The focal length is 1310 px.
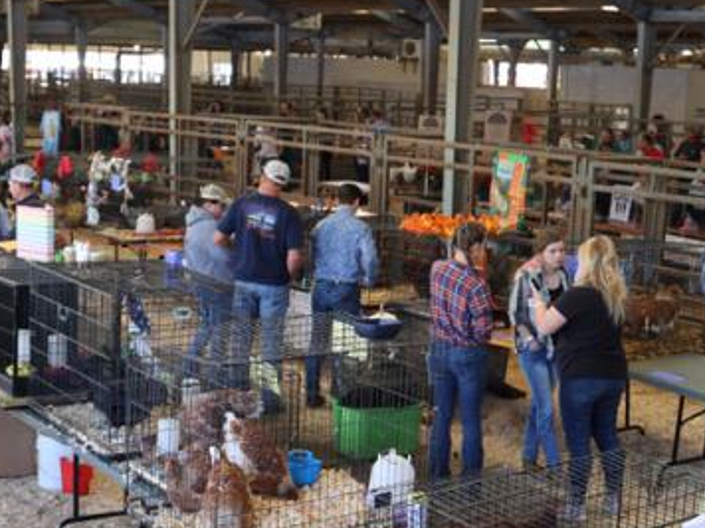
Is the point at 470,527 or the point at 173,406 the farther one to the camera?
the point at 173,406

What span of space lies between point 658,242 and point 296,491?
622 centimetres

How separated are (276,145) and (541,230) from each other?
9.88 ft

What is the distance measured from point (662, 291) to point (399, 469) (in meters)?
5.33

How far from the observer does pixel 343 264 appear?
9453 mm

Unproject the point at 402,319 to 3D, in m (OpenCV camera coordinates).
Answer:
(0.38, 0.42, 9.77)

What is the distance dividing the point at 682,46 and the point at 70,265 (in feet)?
80.2

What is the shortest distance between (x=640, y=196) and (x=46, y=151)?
401 inches

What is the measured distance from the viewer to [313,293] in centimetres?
960

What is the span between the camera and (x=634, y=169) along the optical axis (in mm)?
10672

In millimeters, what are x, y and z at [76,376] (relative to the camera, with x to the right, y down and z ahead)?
(-1554, 637, 7322)

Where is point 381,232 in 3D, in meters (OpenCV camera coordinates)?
(0.29, -0.31, 13.20)

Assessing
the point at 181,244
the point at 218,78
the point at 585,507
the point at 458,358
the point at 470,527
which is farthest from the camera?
the point at 218,78

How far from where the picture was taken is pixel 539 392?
803 centimetres

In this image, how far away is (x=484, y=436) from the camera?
9.93 m

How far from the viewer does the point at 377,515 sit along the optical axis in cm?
561

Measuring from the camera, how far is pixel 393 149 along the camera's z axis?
19.8 metres

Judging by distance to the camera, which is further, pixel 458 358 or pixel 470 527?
pixel 458 358

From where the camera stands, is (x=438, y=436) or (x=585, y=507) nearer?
(x=585, y=507)

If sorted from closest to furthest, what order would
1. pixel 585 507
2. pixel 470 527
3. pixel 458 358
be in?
pixel 470 527
pixel 585 507
pixel 458 358

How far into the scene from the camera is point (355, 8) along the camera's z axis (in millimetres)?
27926

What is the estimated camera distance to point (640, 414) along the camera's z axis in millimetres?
10586

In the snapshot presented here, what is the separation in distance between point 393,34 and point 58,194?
842 inches
